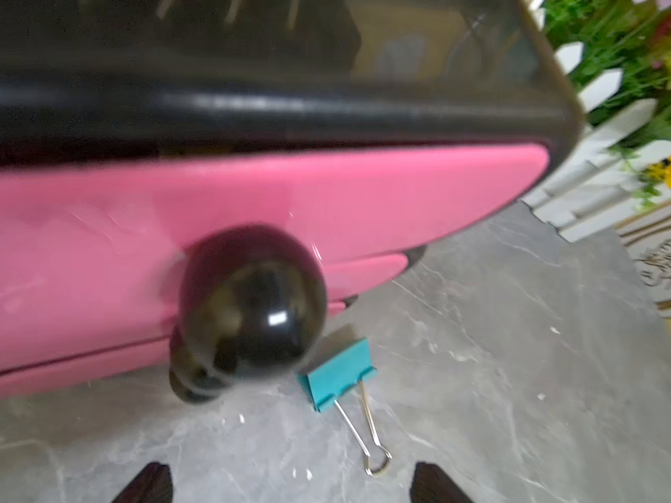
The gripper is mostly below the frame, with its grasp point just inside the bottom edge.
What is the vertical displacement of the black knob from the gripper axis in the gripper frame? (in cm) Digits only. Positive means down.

-5.9

